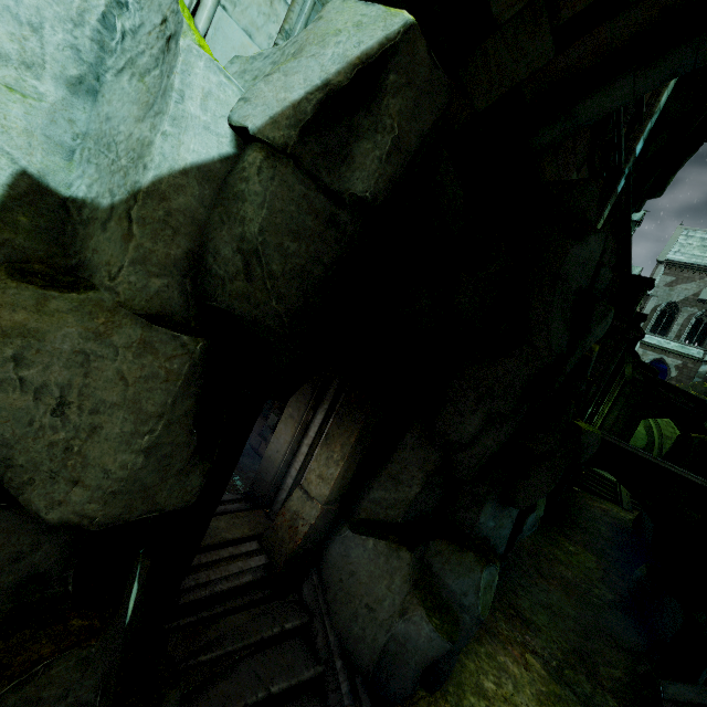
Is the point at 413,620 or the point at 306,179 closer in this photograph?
the point at 306,179

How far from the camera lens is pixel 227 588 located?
5328mm

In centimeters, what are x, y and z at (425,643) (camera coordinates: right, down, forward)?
(115, 461, 562)

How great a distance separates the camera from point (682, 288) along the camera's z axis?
132 ft

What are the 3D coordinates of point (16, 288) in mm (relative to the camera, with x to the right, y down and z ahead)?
(-1988, -381, 2082)

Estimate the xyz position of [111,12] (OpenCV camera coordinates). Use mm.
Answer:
(-1479, -2079, 2156)

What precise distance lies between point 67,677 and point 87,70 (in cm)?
389

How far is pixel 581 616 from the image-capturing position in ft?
34.4

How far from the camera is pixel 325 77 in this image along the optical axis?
2.23 m

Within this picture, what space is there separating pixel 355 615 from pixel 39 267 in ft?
21.3

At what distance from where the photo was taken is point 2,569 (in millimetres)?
2312

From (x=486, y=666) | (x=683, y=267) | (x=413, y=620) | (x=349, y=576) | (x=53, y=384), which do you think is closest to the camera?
(x=53, y=384)

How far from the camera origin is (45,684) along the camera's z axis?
222cm

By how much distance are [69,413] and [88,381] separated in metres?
0.24

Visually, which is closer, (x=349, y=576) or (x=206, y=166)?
(x=206, y=166)

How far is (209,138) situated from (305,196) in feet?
2.37

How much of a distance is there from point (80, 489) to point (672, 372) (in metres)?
51.7

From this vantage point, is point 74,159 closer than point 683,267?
Yes

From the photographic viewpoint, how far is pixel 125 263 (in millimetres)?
2254

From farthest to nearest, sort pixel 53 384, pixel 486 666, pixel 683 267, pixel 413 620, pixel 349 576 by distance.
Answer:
pixel 683 267
pixel 486 666
pixel 349 576
pixel 413 620
pixel 53 384

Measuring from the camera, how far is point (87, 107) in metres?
2.28

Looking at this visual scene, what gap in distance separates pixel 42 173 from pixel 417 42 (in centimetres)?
247

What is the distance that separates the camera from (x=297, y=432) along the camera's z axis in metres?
7.02
